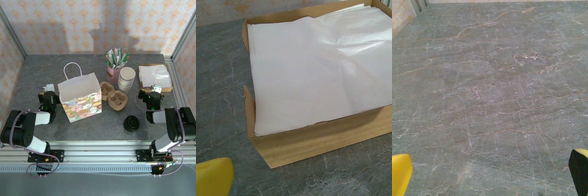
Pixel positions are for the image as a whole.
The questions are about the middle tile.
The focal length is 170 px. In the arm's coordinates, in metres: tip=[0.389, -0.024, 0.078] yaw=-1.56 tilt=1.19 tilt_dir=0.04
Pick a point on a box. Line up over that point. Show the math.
Box: pixel (319, 144)
Going straight down, the gripper lands at: (323, 194)
Error right in the image ≈ -0.002 m
Error up in the image ≈ 0.035 m
Image right, in the arm's axes = (cos(yaw), sin(yaw)) = (cos(-1.56), sin(-1.56)) = (0.011, -1.000)
Image up, in the arm's axes = (-sin(yaw), cos(yaw)) = (1.000, 0.011)
Move = error right * image right + error up * image up = -0.002 * (0.011, -1.000) + 0.035 * (1.000, 0.011) = (0.035, 0.002) m
Target = tip + move = (0.389, -0.024) + (0.035, 0.002) = (0.424, -0.022) m
Distance to move = sqrt(0.035^2 + 0.002^2) = 0.035 m
Lined up before the move (within 0.02 m)? 0.035 >= 0.02, so no
